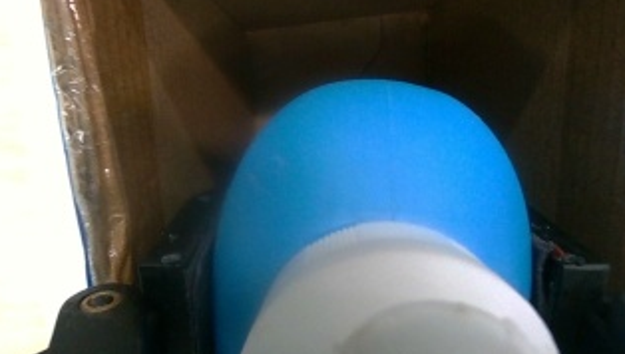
Query: From the camera, how far is the point at (40, 303)?
Result: 10.5 in
Query: Say the depth of the point at (24, 205).
Result: 10.2 in
Query: Estimate the true distance between the point at (92, 295) and the point at (140, 307).
Result: 0.4 in
Query: Is the distance from the camera to the point at (84, 217) greater than the distance to the point at (277, 82)? Write 1 for yes and 0 for no.
Result: 0
Query: What's the spatial distance between the point at (40, 303) and the point at (277, 82)?
Result: 8.0 in
Query: ok so the point at (42, 144) and the point at (140, 307), which one is further away from the camera in this shot
Result: the point at (42, 144)
Query: Can you tell how far the point at (92, 295) is from the camera?
Result: 2.7 in
